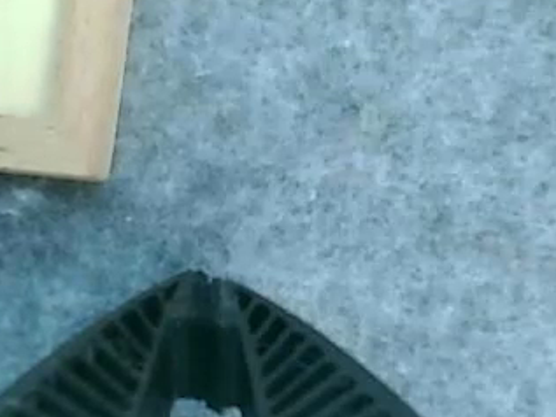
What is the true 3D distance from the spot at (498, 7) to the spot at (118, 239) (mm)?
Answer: 79 millimetres
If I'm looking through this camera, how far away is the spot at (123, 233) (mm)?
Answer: 138 millimetres
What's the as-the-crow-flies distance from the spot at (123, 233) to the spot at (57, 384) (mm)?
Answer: 43 millimetres
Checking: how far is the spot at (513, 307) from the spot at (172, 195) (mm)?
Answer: 61 millimetres
